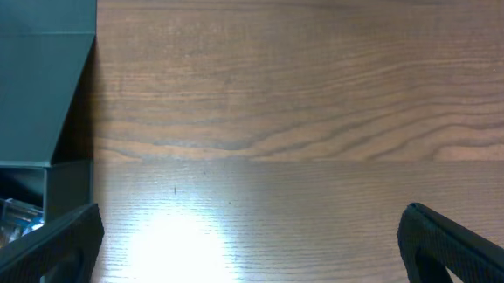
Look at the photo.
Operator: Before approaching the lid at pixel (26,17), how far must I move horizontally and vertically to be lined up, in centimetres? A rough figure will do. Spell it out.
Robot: twenty-nine centimetres left / five centimetres up
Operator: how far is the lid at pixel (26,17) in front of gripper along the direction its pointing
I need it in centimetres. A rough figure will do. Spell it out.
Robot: thirty-three centimetres
